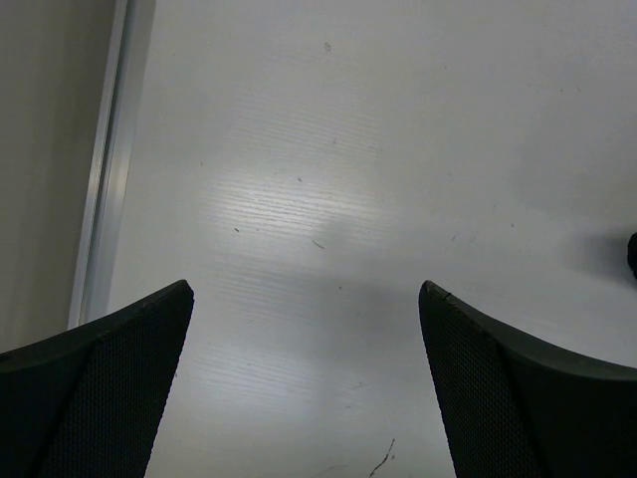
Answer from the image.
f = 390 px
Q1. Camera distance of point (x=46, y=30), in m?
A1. Around 0.306m.

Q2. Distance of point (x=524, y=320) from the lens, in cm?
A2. Around 33.1cm.

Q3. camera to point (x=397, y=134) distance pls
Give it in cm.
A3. Around 33.2cm.

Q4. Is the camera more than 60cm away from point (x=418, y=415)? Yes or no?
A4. No.

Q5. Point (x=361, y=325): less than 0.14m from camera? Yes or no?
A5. No.

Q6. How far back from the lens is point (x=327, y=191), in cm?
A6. Around 33.5cm.

